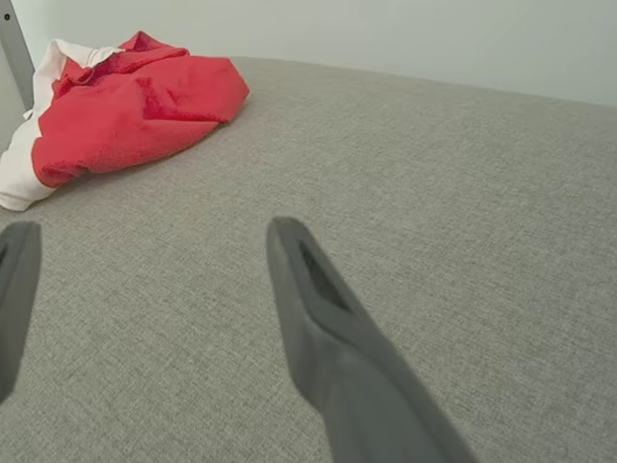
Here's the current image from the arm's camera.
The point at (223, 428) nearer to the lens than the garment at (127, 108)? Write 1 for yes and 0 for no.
1

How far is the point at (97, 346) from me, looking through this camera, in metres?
0.236

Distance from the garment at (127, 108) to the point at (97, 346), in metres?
0.174

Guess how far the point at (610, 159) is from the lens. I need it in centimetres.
30.0

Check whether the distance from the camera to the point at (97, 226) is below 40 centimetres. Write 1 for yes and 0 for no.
1

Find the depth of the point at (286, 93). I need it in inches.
16.7

